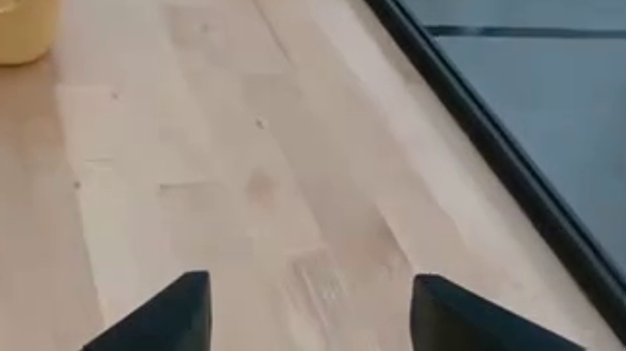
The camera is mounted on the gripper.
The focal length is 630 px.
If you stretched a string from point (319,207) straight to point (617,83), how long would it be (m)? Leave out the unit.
2.489

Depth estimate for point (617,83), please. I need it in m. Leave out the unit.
2.557

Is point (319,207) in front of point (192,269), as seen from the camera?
no

